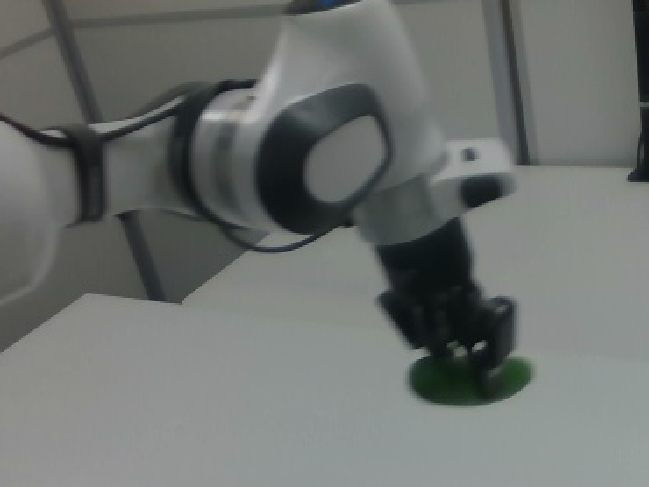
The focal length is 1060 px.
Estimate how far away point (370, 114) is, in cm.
71.5
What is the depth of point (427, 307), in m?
0.88
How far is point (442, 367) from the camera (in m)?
0.93
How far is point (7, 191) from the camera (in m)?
0.55
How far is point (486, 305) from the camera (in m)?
0.85
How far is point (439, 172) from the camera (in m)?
0.79
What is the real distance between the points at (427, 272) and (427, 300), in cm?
5.6
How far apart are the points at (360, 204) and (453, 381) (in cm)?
21.6
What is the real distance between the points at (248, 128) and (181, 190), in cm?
9.0
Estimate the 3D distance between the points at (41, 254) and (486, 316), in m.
0.38
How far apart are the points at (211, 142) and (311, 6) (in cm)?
11.4
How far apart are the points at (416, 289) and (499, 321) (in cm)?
7.0
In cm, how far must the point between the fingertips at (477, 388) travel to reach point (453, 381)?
2.3
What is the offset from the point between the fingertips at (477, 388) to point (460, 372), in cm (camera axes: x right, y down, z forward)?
-1.5, -1.4, 1.1
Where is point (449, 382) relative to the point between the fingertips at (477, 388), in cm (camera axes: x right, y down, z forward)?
-2.5, -0.5, 0.2
